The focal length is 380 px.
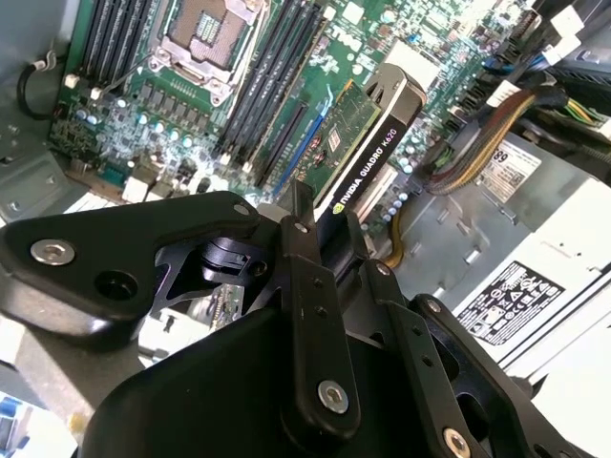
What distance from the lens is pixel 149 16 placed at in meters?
0.295

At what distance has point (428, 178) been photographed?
0.975 ft

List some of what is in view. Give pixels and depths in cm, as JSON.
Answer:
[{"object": "gpu", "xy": [368, 157], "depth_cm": 13.0}]

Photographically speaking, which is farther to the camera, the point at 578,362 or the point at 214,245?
the point at 578,362

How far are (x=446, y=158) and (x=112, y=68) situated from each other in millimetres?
292

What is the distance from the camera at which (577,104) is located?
0.897 feet

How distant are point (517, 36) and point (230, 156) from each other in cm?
26.2

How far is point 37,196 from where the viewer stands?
0.889 ft

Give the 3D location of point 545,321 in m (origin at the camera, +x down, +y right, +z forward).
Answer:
(0.067, 0.174, 0.269)

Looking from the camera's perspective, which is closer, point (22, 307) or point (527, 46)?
point (22, 307)

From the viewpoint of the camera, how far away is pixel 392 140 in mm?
129

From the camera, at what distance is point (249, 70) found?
1.029ft

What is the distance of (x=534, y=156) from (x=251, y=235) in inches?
9.43

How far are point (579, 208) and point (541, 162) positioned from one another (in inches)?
1.67

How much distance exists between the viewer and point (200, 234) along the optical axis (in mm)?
93

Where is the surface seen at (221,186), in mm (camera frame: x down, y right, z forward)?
(-40, -81, 365)

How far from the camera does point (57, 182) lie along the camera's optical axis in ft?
0.966

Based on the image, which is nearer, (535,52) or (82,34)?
(535,52)
